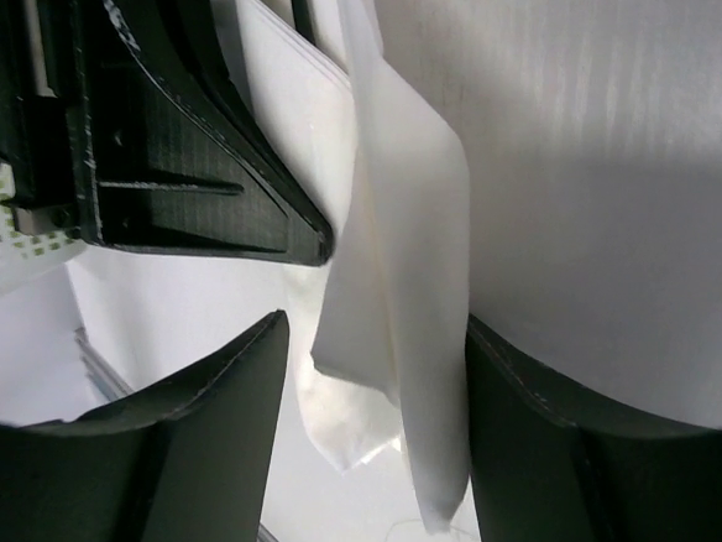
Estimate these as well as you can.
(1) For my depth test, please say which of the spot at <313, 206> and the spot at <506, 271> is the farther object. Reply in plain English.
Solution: The spot at <313, 206> is deeper.
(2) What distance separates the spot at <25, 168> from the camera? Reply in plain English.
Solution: About 15.6 centimetres from the camera.
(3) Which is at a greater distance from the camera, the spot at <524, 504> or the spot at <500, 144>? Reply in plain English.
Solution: The spot at <500, 144>, I'd say.
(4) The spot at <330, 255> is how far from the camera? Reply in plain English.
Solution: I'd estimate 16.6 centimetres.
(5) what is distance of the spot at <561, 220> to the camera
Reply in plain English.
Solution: Around 12.0 centimetres.
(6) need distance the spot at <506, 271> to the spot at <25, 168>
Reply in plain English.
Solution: My estimate is 15.6 centimetres.
